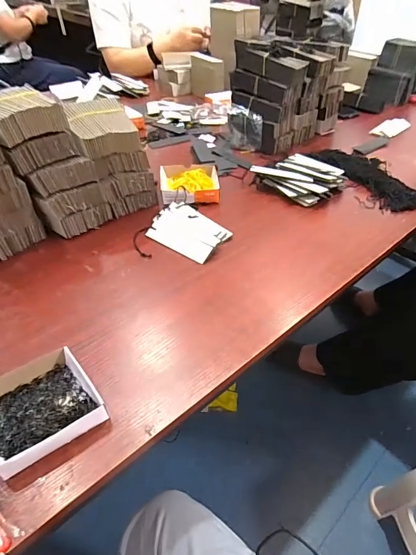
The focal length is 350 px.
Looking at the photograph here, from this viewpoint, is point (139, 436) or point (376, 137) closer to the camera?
point (139, 436)

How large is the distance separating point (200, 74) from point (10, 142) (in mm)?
939

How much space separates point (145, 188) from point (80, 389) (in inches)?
15.95

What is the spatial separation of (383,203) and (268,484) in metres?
0.772

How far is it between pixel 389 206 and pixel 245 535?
0.827 m

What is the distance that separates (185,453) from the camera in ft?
3.017

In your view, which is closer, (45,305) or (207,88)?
(45,305)

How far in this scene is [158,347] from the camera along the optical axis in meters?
0.424

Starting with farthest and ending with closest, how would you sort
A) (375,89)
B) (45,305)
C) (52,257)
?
(375,89), (52,257), (45,305)

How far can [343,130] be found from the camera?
109.0cm

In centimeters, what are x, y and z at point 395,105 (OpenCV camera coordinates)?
(64.5, -57.6, 122.8)

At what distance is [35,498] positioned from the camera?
0.975 feet

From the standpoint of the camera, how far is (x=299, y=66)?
2.773 feet

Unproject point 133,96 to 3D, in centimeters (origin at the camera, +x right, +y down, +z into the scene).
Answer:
(-23.2, -57.2, 127.9)

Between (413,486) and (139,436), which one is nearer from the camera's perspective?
(139,436)

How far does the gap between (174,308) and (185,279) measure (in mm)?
64

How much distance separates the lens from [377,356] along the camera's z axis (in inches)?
41.63

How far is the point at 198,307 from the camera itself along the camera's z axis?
1.575 ft

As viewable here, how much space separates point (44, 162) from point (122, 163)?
0.393 ft

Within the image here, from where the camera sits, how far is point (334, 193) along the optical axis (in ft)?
2.448

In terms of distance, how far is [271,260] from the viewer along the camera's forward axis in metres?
0.564

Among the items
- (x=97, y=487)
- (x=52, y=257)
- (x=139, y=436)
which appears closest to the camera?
(x=97, y=487)

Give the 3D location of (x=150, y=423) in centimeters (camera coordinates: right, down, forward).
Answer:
(-6.0, 15.4, 35.1)
